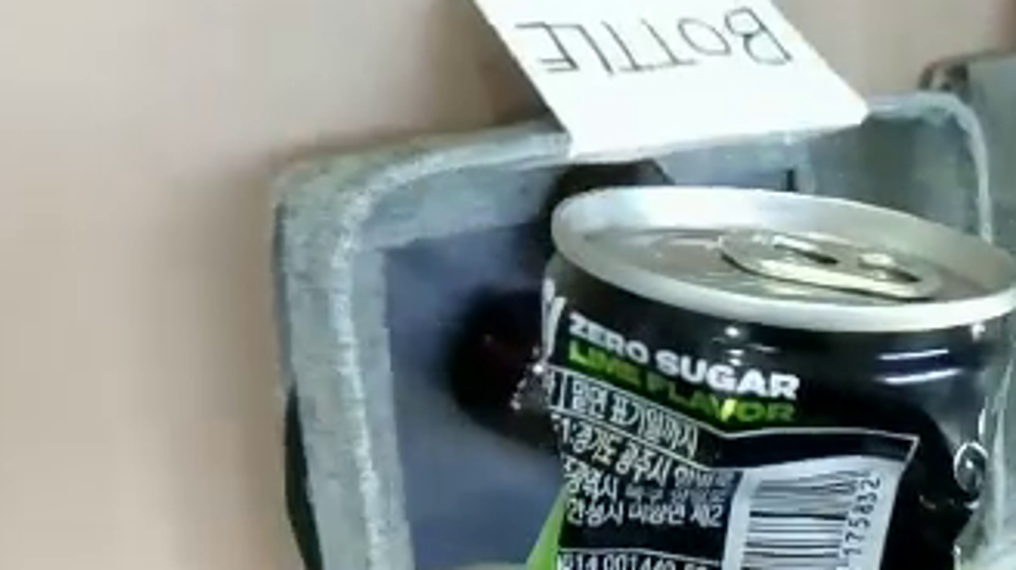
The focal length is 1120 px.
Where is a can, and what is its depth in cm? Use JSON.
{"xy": [775, 363], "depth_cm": 10.0}
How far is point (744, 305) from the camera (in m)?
0.100
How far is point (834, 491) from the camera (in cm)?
10.3
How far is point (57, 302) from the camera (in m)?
0.337
